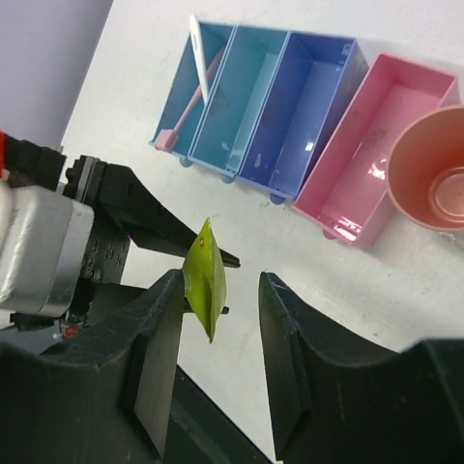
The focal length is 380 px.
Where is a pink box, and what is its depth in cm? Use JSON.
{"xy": [343, 198], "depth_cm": 42.7}
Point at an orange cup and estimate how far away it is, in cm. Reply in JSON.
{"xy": [459, 164], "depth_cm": 35.7}
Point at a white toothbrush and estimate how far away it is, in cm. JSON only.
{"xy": [195, 28], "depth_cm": 47.1}
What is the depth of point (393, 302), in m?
0.393
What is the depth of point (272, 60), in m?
0.487
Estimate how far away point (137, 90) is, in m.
0.636
